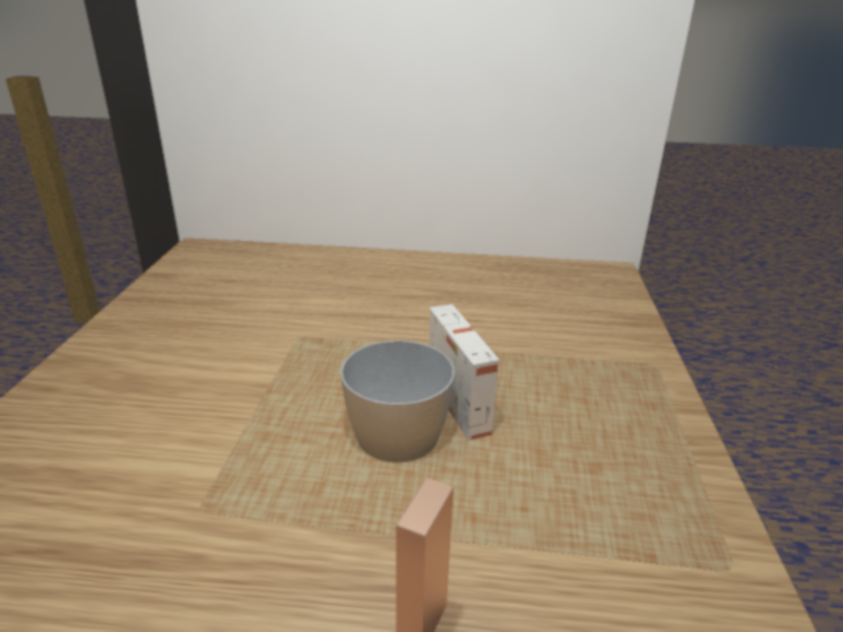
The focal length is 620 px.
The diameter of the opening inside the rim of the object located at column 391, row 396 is 11.8 cm.
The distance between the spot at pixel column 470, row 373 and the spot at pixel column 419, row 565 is 26.5 cm.
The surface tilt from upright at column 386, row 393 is 13°.
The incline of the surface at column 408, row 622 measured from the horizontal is 90°.
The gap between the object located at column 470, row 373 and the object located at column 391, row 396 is 1.1 cm.
